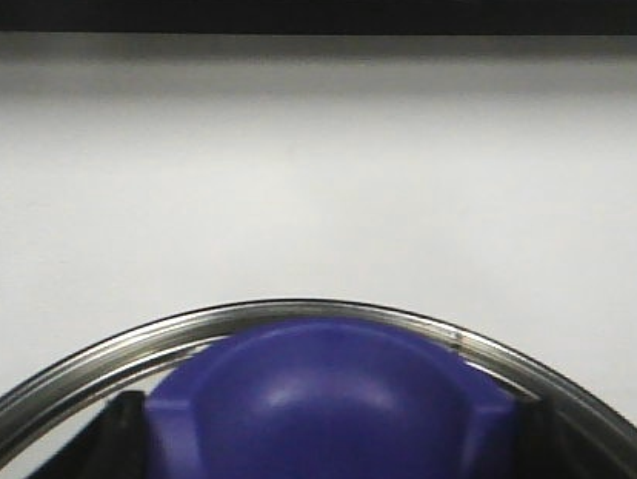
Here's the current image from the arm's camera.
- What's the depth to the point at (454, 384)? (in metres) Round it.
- Approx. 0.11 meters.
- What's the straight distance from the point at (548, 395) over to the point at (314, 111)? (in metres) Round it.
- Approx. 0.24 meters.
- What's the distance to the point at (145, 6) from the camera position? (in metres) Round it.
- Approx. 0.30 meters.
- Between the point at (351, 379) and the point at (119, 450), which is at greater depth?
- The point at (351, 379).
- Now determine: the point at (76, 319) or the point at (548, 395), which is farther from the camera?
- The point at (76, 319).
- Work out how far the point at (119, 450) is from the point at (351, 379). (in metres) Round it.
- Approx. 0.04 meters.
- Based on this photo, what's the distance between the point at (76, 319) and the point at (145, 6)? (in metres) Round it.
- Approx. 0.19 meters.
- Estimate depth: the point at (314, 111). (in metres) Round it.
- Approx. 0.39 meters.
